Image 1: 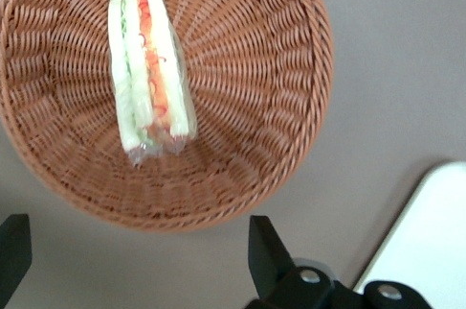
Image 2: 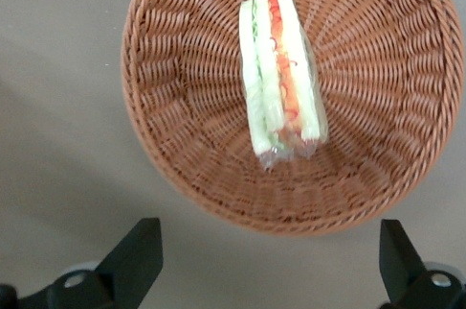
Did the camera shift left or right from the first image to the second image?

left

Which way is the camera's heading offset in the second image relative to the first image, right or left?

left

